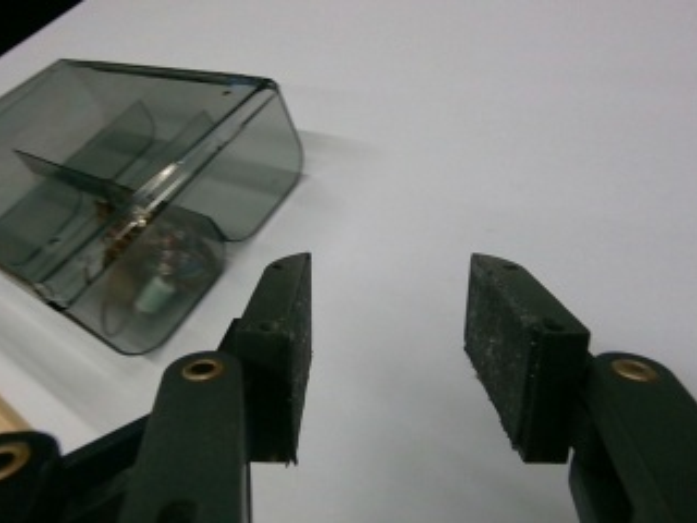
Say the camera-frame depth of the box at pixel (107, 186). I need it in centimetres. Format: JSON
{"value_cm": 23.1}

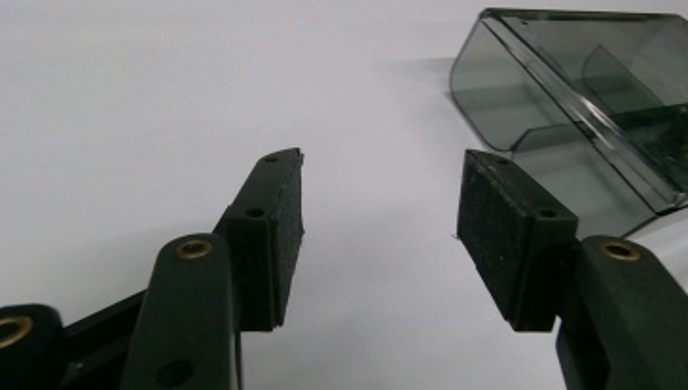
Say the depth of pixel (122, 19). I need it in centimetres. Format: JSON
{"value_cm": 20.0}

